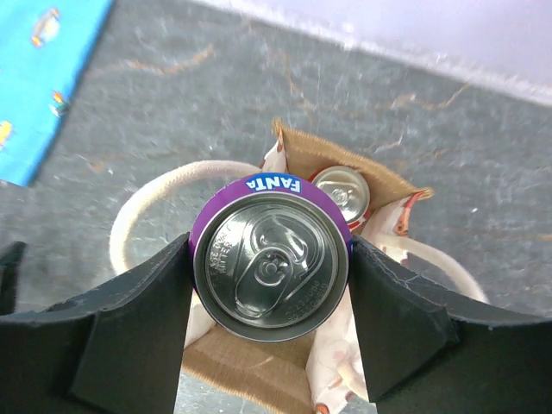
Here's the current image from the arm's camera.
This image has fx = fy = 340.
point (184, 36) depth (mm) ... 457
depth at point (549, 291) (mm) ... 389
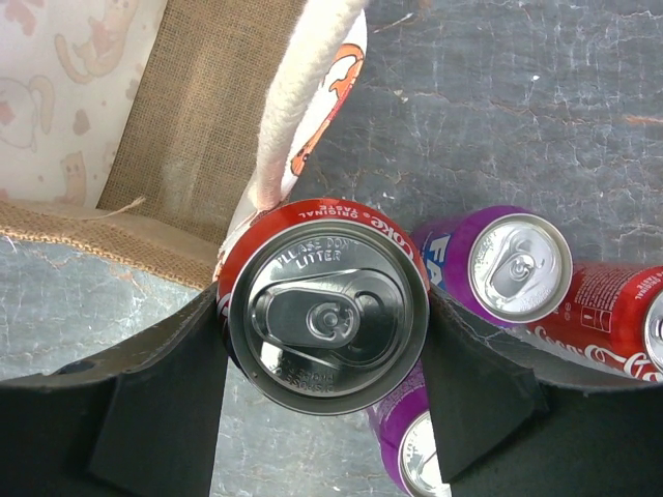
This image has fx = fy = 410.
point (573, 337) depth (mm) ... 249
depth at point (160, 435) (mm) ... 77
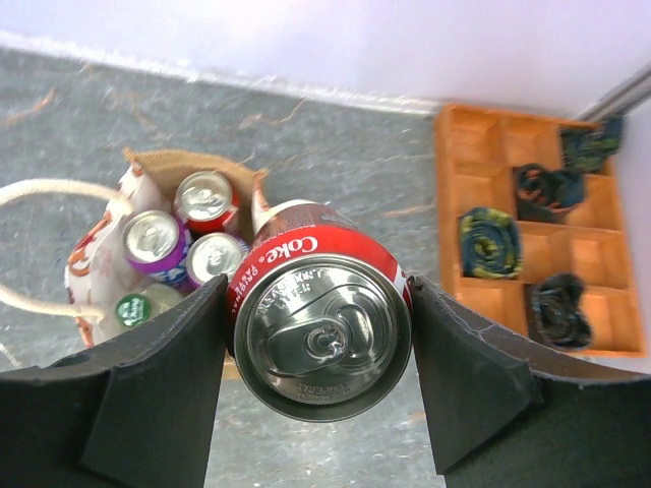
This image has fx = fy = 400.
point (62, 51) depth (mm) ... 539
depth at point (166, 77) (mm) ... 560
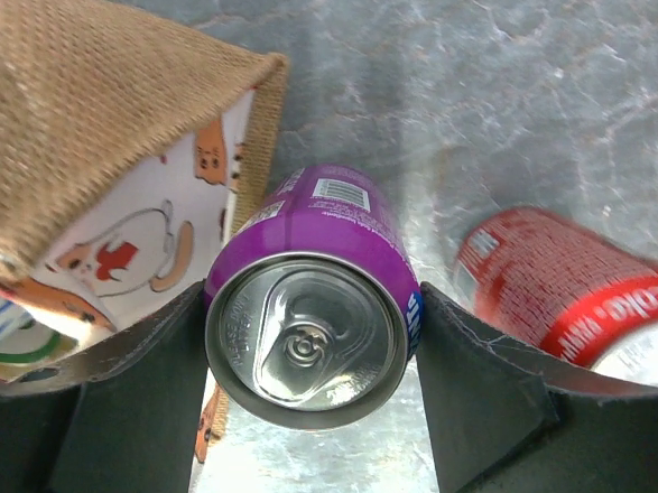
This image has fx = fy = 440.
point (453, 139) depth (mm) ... 209
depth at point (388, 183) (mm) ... 216
